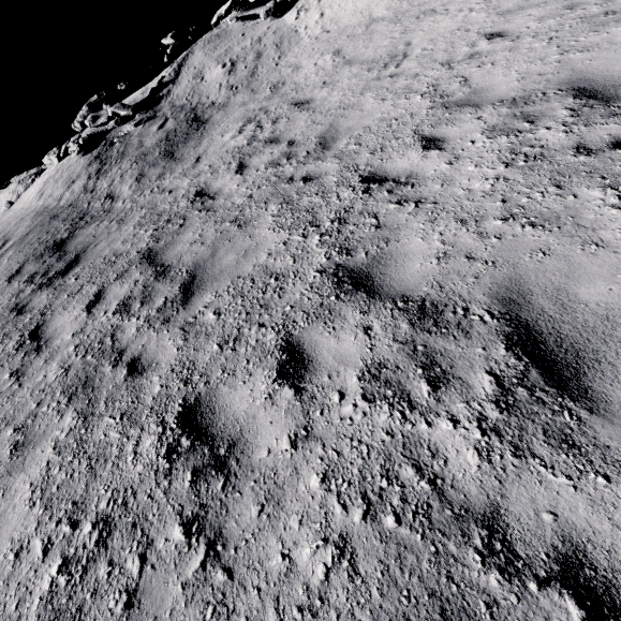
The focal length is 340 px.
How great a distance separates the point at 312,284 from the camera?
393 centimetres

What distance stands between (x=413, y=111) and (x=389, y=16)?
7852mm

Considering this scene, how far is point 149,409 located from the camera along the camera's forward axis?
3341mm

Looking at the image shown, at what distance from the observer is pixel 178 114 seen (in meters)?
12.6

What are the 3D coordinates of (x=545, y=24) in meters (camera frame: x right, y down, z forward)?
(4.33, -5.29, 6.65)

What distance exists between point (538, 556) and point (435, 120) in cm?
593

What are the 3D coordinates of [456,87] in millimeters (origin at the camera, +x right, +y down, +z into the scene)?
(2577, -3949, 6293)

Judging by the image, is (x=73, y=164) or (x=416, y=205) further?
(x=73, y=164)

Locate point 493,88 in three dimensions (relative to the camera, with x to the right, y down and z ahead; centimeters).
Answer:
(293, -355, 571)

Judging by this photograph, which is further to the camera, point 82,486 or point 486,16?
point 486,16

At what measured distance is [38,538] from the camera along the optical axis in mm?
2693

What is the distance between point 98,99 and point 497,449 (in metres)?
18.4

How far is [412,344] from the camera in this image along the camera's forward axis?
2887 mm

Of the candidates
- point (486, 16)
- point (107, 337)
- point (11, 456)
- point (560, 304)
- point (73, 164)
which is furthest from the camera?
point (73, 164)

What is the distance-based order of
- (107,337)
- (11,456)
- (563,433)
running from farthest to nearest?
1. (107,337)
2. (11,456)
3. (563,433)

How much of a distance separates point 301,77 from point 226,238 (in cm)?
814

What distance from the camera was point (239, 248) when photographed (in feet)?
16.9

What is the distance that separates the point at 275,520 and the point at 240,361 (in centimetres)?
154

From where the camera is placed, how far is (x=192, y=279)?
4951 millimetres

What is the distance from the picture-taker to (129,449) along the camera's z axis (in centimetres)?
305

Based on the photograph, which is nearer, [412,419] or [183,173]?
[412,419]

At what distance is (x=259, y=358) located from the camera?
132 inches

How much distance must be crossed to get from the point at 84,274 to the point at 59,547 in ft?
17.3
